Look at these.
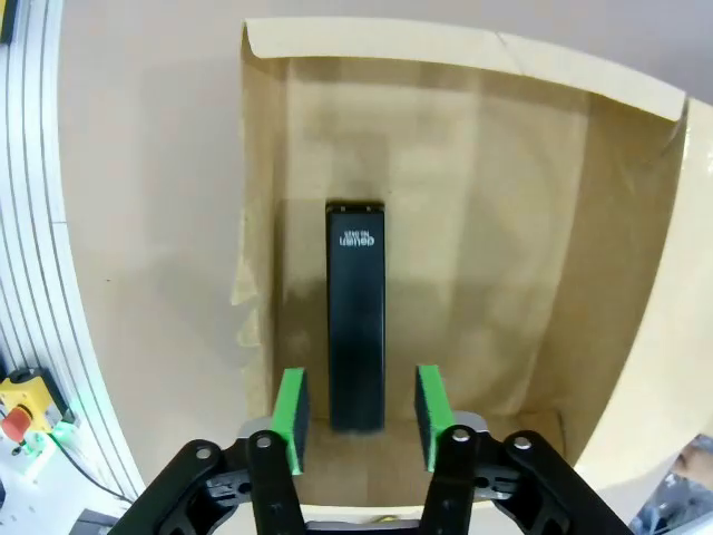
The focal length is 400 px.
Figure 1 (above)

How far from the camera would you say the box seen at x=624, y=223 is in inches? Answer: As far as I can tell, the box seen at x=624, y=223 is 6.9 in from the camera.
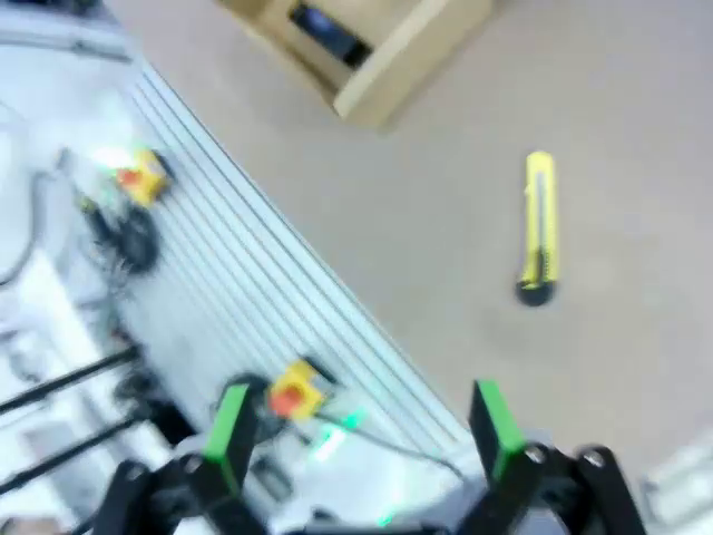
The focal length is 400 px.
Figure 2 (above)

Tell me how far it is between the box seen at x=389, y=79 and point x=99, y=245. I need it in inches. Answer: The distance of the box seen at x=389, y=79 from point x=99, y=245 is about 31.3 in.
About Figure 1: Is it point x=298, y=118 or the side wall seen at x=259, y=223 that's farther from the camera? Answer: Between point x=298, y=118 and the side wall seen at x=259, y=223, the object deeper in the scene is point x=298, y=118.
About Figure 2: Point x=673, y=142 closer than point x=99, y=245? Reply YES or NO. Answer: YES
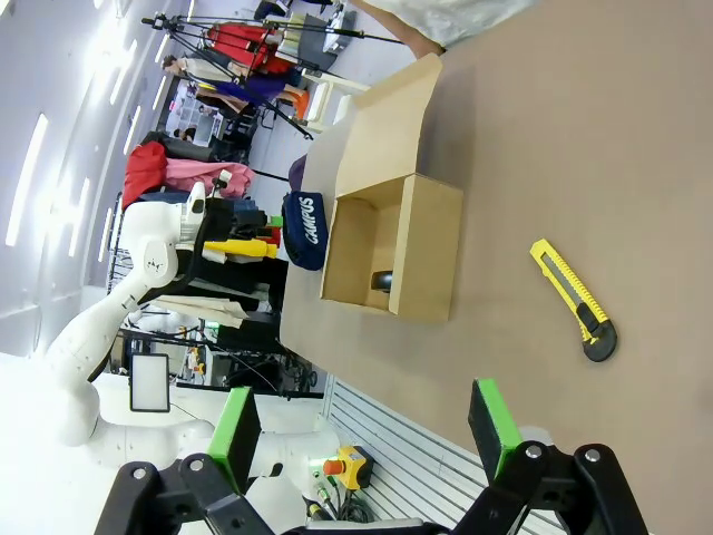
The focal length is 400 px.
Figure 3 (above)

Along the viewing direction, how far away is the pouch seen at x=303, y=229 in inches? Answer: The pouch seen at x=303, y=229 appears at a camera distance of 35.1 in.
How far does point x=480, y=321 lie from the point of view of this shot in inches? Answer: Along the camera's viewing axis, point x=480, y=321 is 18.6 in out.
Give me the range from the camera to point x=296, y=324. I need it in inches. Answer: From the viewpoint of this photo, point x=296, y=324 is 39.8 in away.
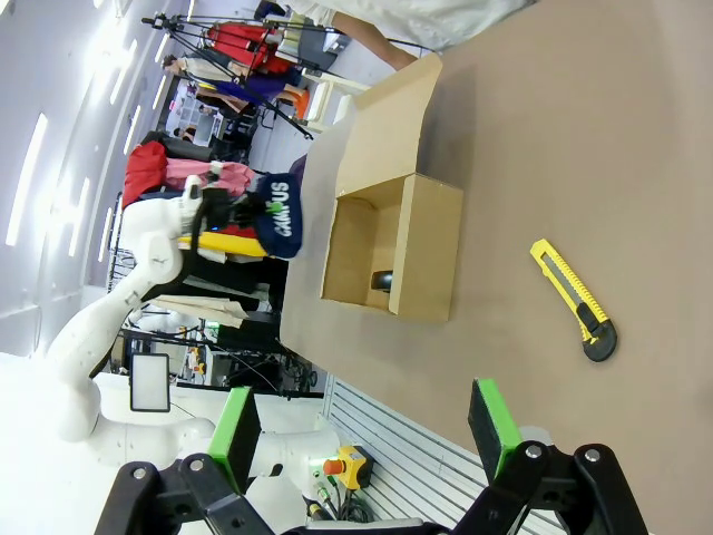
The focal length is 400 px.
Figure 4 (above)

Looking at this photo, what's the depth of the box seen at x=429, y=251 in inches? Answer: The scene depth at the box seen at x=429, y=251 is 19.9 in.
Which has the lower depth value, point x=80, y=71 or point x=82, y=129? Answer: Depth-wise, of point x=80, y=71 and point x=82, y=129, the nearer is point x=80, y=71.
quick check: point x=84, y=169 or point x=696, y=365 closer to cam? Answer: Comparing point x=84, y=169 and point x=696, y=365, the smaller distance from the camera belongs to point x=696, y=365.
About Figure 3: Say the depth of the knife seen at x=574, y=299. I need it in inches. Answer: From where the picture was taken, the knife seen at x=574, y=299 is about 13.8 in away.
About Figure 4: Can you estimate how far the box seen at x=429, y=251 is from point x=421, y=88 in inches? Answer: Point x=421, y=88 and the box seen at x=429, y=251 are 9.5 in apart.
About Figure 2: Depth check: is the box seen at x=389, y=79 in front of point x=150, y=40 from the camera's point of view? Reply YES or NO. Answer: YES
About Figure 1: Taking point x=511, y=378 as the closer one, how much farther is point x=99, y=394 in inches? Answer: Seen from the camera, point x=99, y=394 lies further off than point x=511, y=378 by about 6.3 in.
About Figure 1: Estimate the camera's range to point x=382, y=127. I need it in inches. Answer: The distance between the camera and point x=382, y=127 comes out to 8.1 in.
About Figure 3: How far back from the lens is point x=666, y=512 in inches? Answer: From the lens, point x=666, y=512 is about 8.7 in away.
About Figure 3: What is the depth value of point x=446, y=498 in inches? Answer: The estimated depth of point x=446, y=498 from the camera is 24.6 in.
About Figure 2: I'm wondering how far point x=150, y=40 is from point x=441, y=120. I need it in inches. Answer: In the real scene, point x=441, y=120 and point x=150, y=40 are separated by 19.1 in, point to point.
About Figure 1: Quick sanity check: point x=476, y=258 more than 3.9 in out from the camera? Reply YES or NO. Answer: YES
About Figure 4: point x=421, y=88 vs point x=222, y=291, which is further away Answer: Comparing point x=222, y=291 and point x=421, y=88, the more distant object is point x=222, y=291.
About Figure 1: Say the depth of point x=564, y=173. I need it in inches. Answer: The distance between the camera and point x=564, y=173 comes out to 8.4 in.
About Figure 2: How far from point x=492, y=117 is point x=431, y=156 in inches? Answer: The distance separating point x=431, y=156 and point x=492, y=117 is roughly 2.9 in.
